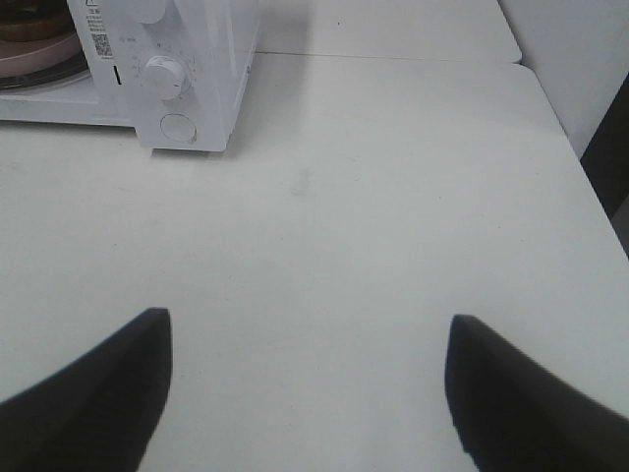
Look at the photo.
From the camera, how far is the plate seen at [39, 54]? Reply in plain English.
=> From the viewpoint of this photo, the plate seen at [39, 54] is 52.5 cm away.
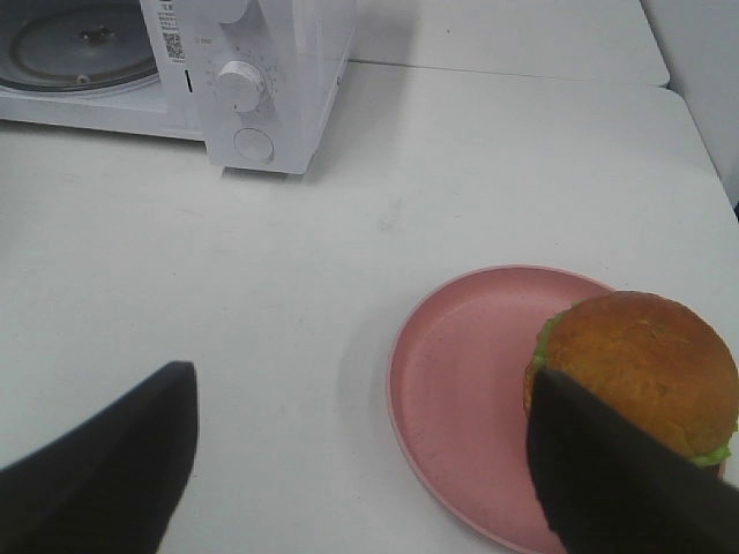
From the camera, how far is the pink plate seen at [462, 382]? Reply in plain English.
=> From the viewpoint of this photo, the pink plate seen at [462, 382] is 39.0 cm away.
